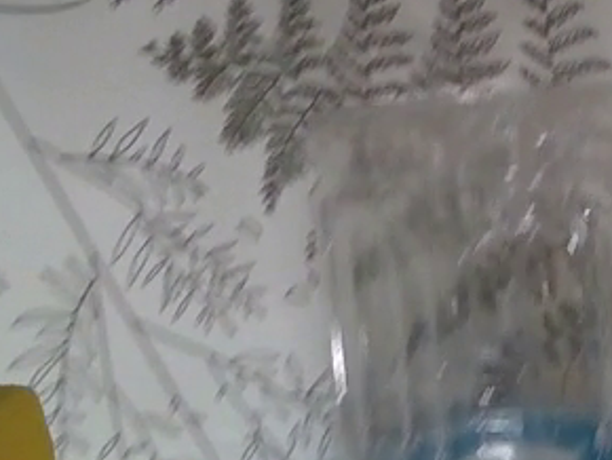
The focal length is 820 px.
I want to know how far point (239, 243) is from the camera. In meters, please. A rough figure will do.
Approximately 0.17 m.

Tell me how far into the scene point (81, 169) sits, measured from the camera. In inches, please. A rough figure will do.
Approximately 7 in.

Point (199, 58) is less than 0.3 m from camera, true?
Yes.

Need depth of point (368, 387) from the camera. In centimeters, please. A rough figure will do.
Approximately 18 cm.

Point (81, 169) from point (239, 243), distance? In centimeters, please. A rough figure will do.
Approximately 3 cm.

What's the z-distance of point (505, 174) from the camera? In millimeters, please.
Approximately 175 mm.

